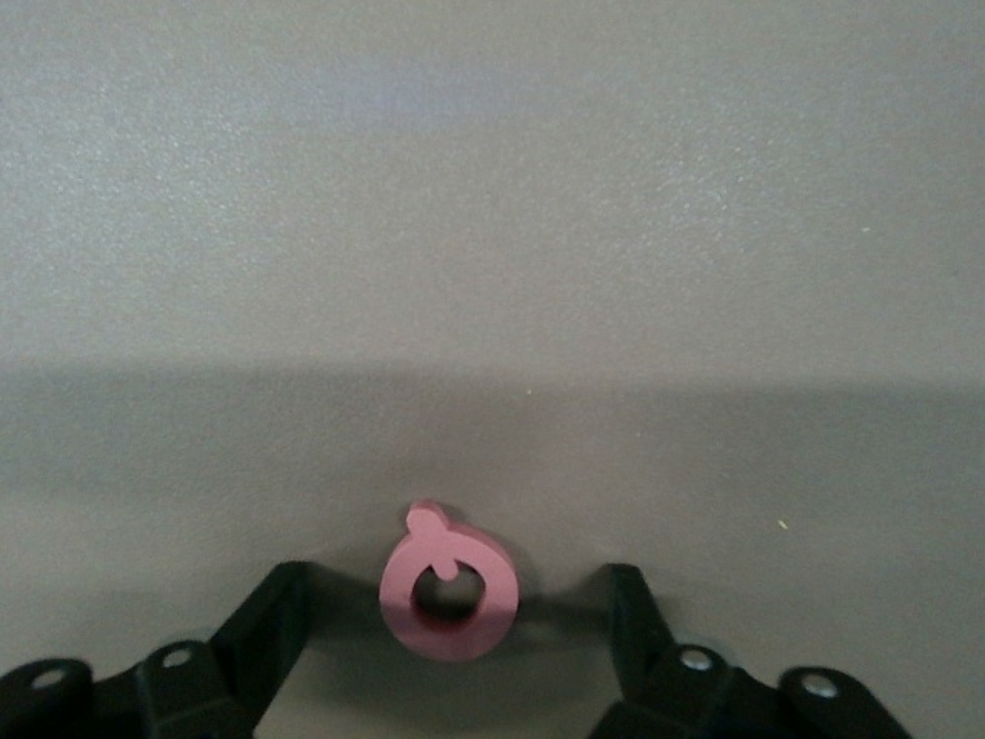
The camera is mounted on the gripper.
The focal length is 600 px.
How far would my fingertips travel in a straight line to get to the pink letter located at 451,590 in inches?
0.8 inches
